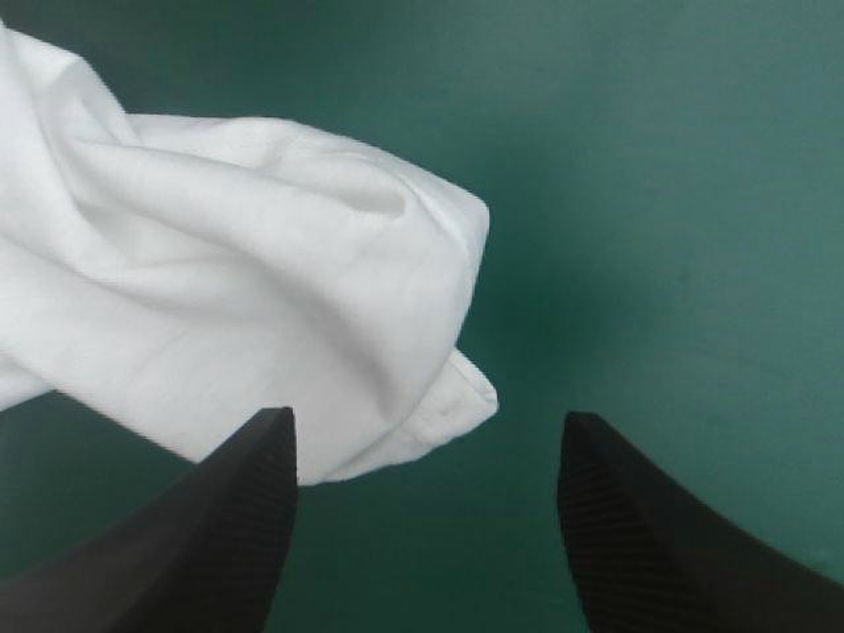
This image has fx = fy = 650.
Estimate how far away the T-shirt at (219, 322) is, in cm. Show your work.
True size ≈ 9.2 cm
Edge pixels: (185, 457), (273, 119)
Apparent size = √((273 - 185)² + (457 - 119)²) = 349 px
Distance from the camera = focal length · true size / apparent size = 650 · 9.2 / 349 = 17.1 cm
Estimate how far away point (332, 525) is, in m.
0.195
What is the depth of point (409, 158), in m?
0.176
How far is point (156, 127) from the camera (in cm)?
16.7
